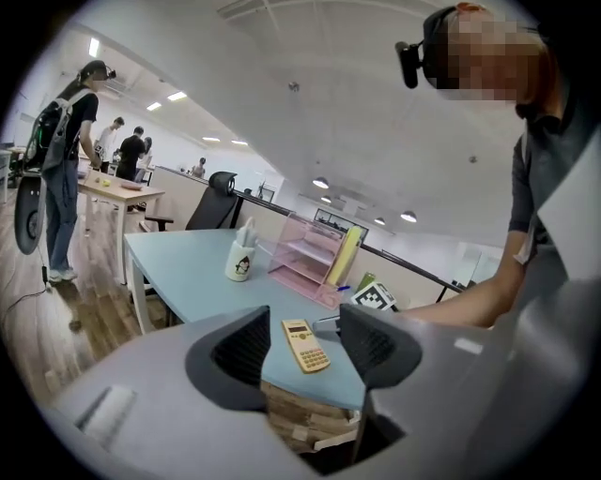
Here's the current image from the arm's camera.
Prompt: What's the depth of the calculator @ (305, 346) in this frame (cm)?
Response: 28.8 centimeters

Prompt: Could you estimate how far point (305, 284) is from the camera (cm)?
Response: 63.8 centimeters

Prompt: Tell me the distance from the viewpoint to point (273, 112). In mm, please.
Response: 2472 millimeters

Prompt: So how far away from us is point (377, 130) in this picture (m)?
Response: 2.373 meters

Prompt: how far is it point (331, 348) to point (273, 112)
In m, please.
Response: 3.806 meters

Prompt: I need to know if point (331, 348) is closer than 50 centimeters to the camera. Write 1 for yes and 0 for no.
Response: 1

